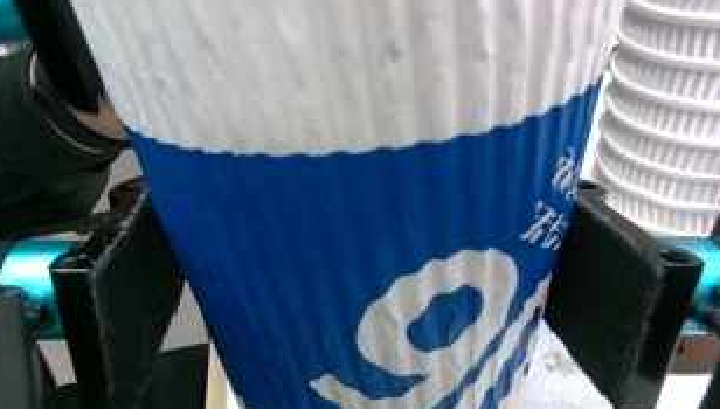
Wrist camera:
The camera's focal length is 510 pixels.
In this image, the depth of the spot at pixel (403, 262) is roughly 0.067 m.
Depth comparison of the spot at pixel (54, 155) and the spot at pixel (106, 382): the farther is the spot at pixel (54, 155).
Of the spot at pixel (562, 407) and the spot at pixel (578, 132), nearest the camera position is the spot at pixel (578, 132).
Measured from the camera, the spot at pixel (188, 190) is 0.065 m away.
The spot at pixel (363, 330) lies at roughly 0.073 m from the camera.
